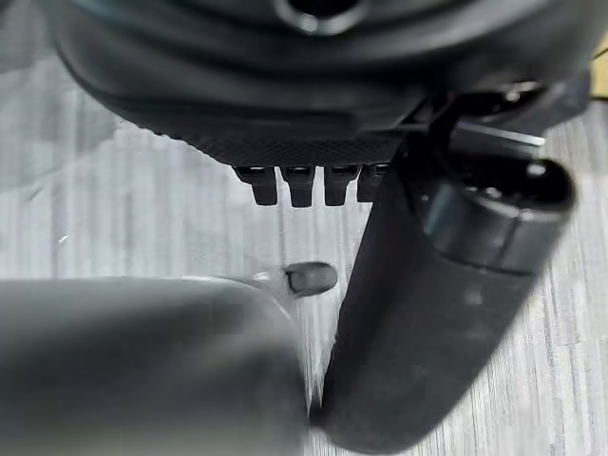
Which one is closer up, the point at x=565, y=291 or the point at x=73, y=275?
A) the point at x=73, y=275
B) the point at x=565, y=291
A
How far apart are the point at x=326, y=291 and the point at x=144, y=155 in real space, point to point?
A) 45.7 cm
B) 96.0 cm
A
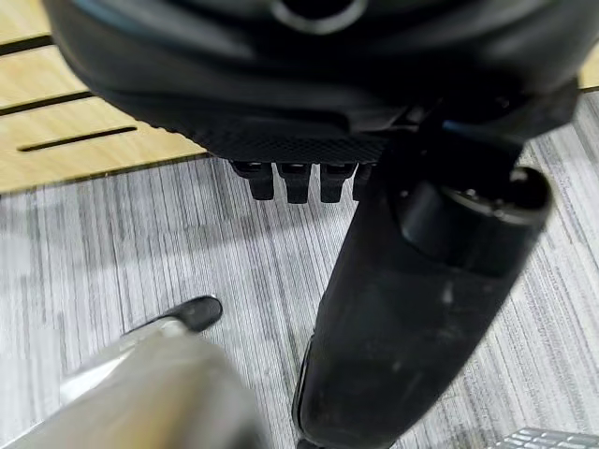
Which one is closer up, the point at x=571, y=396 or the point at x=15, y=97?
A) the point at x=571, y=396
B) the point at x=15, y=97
B
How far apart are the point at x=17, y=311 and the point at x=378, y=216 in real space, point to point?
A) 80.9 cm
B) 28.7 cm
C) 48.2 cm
A
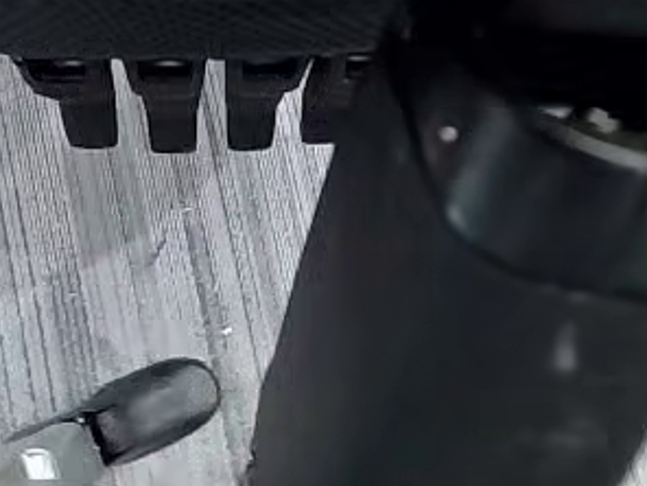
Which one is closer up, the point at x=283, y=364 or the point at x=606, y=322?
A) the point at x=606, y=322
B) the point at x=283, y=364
A
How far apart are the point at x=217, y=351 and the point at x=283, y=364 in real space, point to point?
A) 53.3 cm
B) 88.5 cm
A
